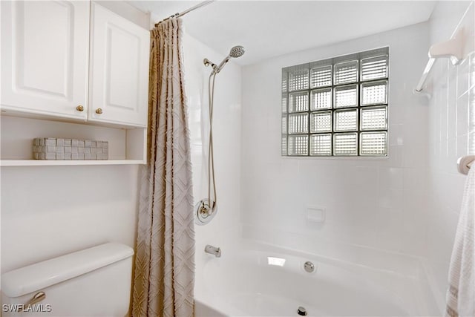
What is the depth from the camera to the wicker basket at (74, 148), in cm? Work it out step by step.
Edges: (32, 148), (108, 148)
Actual size across the view ≈ 34.4 cm
Apparent size = 108 − 32 = 76 px
Focal length ≈ 240 px
Depth = focal length × actual size / apparent size = 240 × 34.4 / 76 = 108.6 cm
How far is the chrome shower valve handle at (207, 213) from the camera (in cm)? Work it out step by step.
Edges: (205, 198), (205, 224)
Actual size across the view ≈ 21.2 cm
Apparent size = 224 − 198 = 26 px
Depth = focal length × actual size / apparent size = 240 × 21.2 / 26 = 195.7 cm
